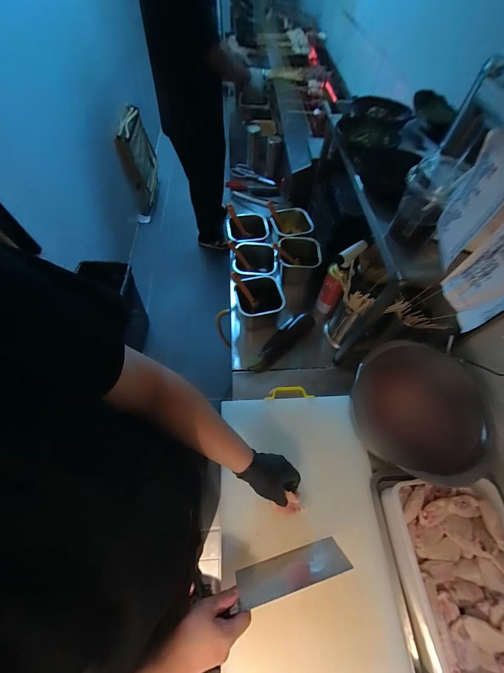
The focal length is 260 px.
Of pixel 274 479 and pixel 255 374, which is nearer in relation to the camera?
pixel 274 479

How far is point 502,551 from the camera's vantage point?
19.15 inches

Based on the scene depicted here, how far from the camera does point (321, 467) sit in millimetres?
585

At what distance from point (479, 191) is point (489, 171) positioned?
19 millimetres

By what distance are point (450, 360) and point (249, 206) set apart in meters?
0.885

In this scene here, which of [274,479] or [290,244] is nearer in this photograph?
[274,479]

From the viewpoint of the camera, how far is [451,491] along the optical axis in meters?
0.543

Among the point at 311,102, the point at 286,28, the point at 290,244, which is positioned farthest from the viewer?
the point at 286,28

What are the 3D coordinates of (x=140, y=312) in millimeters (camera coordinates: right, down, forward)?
(-597, -127, 1416)

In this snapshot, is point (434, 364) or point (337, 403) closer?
point (434, 364)

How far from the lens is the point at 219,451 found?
0.459 metres

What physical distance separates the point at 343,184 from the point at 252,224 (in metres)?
0.315

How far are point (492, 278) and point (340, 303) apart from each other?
469 millimetres

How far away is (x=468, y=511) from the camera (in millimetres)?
531

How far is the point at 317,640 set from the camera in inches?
18.59

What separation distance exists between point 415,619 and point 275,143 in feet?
4.586

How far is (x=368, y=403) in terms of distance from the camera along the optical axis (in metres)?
0.619

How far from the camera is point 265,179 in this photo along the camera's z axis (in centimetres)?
111.5

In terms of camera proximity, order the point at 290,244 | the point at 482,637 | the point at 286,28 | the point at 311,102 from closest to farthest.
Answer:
the point at 482,637 → the point at 290,244 → the point at 311,102 → the point at 286,28

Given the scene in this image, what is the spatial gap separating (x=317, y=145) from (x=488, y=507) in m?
1.064

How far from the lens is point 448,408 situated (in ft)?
1.751

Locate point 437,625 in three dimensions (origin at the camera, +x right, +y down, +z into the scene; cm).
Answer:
(32.0, 49.9, 45.5)

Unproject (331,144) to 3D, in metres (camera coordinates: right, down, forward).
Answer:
(0.220, -0.531, 0.730)
